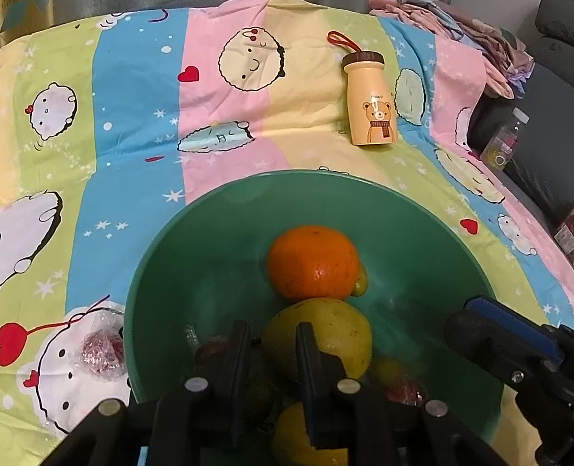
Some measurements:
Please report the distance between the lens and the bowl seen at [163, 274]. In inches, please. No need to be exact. 6 in.
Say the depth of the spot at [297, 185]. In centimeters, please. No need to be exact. 20 cm.
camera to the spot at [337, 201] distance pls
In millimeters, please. 207 mm.
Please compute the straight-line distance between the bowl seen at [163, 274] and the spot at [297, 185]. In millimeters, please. 107 mm.
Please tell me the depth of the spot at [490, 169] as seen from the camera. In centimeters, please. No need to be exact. 51 cm.
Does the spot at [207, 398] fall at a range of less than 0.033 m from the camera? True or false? False.
